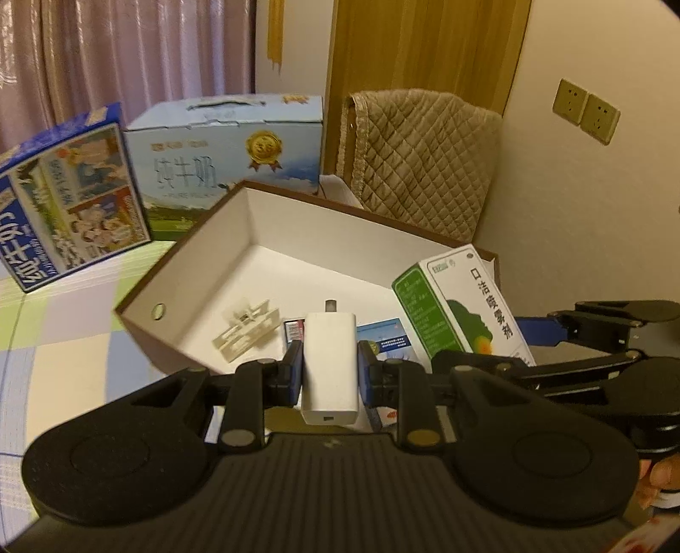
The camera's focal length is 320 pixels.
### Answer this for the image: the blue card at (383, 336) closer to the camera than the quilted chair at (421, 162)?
yes

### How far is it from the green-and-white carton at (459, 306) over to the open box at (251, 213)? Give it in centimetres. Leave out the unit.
34.7

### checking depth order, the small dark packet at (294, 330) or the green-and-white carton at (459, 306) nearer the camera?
green-and-white carton

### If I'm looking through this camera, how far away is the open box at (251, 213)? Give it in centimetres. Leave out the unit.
43.6

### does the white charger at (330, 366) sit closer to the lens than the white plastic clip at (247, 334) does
yes

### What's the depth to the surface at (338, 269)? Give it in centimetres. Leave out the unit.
45.1

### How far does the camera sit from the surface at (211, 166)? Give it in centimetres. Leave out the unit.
38.1

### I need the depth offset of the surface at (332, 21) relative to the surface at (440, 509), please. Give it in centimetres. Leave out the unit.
38.0

